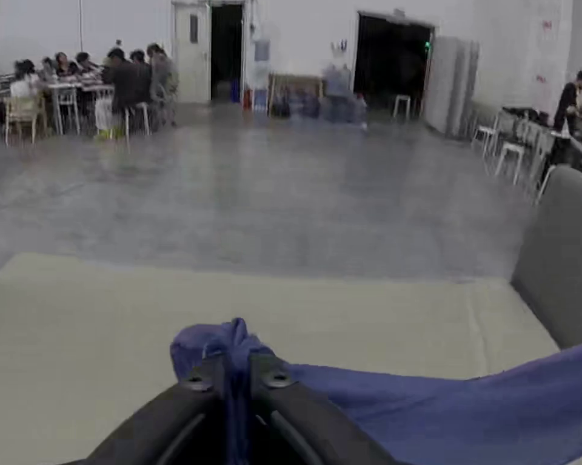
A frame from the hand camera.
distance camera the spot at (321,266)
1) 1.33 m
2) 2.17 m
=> 2
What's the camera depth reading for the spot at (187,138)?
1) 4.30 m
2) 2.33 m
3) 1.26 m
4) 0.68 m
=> 1
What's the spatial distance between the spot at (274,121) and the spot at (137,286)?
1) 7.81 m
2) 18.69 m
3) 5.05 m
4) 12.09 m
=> 3
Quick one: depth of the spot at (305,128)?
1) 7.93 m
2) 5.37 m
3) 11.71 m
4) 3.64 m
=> 2
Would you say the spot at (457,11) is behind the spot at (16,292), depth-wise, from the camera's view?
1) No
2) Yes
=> 2
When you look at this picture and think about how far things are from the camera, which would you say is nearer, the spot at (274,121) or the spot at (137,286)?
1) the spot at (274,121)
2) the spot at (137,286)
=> 2
